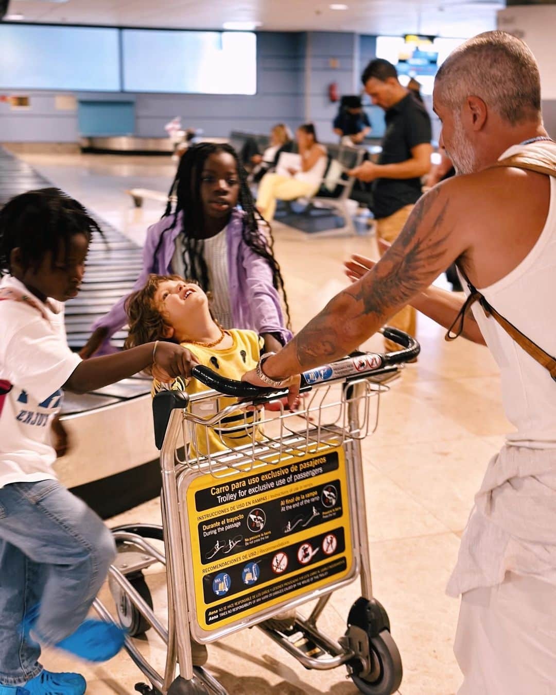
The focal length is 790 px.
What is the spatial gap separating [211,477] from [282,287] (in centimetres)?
107

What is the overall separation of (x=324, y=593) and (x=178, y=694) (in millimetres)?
497

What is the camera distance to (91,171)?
19.2 m

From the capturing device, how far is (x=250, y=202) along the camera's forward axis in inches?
114

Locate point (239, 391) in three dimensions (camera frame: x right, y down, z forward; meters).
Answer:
(-0.08, 0.09, 1.70)

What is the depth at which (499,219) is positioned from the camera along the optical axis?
1387 millimetres

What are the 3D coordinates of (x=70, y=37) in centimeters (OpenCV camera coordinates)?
(-674, -1004, 2564)

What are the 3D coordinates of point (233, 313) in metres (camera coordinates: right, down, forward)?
(-0.16, -0.12, 2.79)

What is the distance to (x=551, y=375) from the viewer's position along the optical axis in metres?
1.44

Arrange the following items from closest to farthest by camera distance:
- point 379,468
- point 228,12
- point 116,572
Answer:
point 116,572
point 379,468
point 228,12

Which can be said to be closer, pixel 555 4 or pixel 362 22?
pixel 555 4

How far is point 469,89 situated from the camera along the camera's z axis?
58.1 inches

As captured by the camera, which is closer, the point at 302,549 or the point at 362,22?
the point at 302,549

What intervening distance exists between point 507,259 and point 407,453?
9.24ft

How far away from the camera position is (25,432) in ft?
6.22

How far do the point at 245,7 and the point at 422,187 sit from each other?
52.4ft

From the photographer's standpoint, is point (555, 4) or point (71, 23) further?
point (71, 23)

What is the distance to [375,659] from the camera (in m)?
2.27

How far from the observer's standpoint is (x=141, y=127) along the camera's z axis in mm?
26047

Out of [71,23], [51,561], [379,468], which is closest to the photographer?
[51,561]

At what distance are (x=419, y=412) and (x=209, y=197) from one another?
7.96 ft

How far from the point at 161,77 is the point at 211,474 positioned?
26.2m

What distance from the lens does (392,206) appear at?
5.40 m
